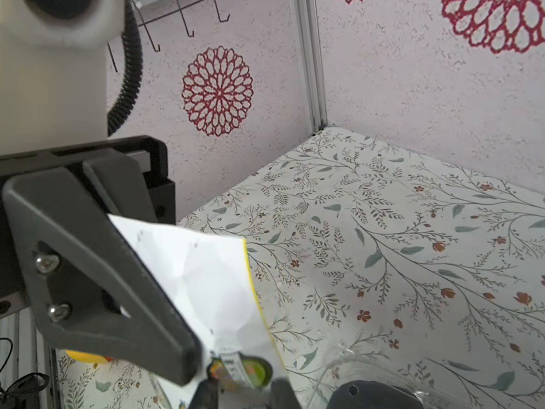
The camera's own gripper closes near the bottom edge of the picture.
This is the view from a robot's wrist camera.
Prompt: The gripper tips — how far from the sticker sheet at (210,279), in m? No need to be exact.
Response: It's 0.04 metres.

